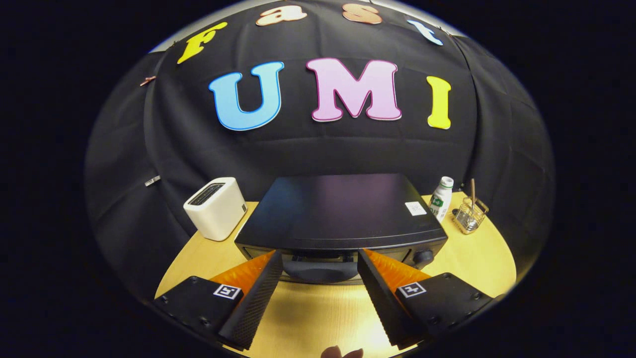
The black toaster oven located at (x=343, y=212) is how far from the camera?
26 centimeters
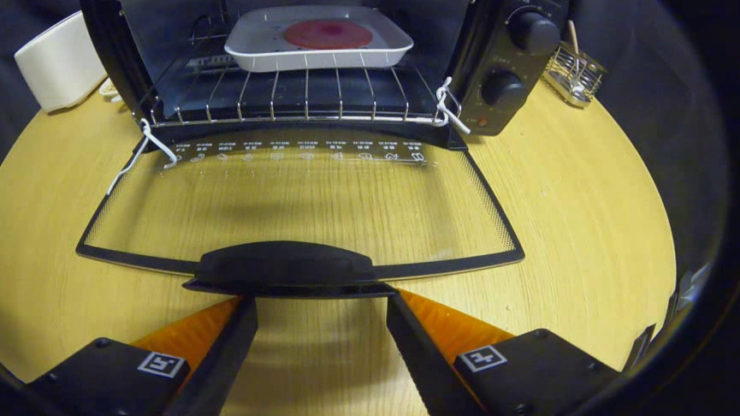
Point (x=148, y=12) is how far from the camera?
11 centimeters
